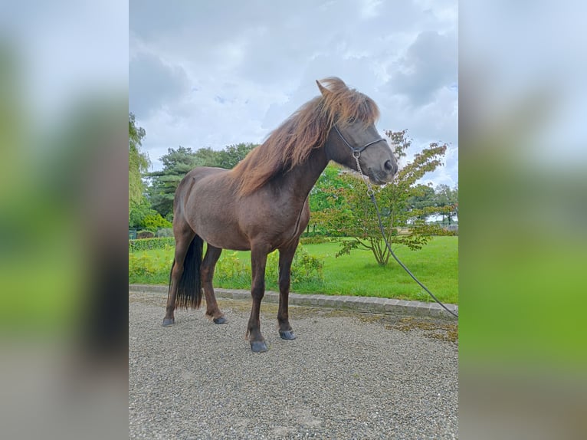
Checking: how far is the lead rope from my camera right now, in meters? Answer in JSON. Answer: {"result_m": 1.85}
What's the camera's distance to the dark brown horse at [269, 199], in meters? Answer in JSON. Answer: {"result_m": 2.16}
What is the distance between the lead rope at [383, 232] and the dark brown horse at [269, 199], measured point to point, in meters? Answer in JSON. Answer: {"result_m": 0.72}
